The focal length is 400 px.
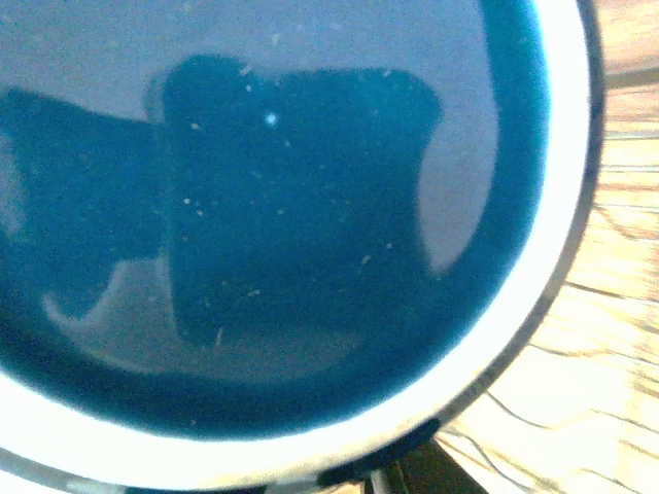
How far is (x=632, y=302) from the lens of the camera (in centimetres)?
21.7

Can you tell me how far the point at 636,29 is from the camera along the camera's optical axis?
0.24 metres

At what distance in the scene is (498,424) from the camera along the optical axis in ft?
0.85

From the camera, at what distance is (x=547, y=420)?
23.9cm

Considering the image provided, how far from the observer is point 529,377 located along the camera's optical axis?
0.25m

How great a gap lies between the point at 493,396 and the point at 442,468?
0.798 feet

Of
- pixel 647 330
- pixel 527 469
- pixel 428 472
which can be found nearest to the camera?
pixel 428 472

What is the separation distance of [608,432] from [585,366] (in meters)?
0.04

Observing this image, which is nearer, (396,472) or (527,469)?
(396,472)

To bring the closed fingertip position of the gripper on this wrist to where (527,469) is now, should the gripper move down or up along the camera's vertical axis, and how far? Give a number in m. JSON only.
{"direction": "down", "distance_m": 0.102}

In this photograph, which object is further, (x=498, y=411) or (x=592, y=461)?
(x=498, y=411)

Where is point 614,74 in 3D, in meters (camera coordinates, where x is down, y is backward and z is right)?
(-0.104, -0.241, 0.174)

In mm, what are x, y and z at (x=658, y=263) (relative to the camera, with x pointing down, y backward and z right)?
(9, -212, 176)

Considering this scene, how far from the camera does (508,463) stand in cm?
25.2

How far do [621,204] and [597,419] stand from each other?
0.400 ft

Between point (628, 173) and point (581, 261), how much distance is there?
0.184 feet

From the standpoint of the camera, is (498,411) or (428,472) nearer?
(428,472)

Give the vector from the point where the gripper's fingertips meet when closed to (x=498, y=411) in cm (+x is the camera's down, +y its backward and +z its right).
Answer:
(7.3, -16.6, 11.1)

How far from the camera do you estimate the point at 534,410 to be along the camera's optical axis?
0.24 meters

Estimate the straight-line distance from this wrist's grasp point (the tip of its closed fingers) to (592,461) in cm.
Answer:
20.9

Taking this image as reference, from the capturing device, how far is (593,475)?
219mm

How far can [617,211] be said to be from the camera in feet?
0.75

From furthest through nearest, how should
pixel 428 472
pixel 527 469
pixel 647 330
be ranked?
pixel 527 469 > pixel 647 330 > pixel 428 472

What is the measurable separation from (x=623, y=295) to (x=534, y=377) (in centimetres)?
7.0

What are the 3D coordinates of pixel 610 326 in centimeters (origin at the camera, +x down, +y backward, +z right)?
(4.5, -22.3, 15.9)

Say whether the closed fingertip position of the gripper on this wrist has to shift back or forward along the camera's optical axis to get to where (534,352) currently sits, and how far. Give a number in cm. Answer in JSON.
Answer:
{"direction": "forward", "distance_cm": 15.5}
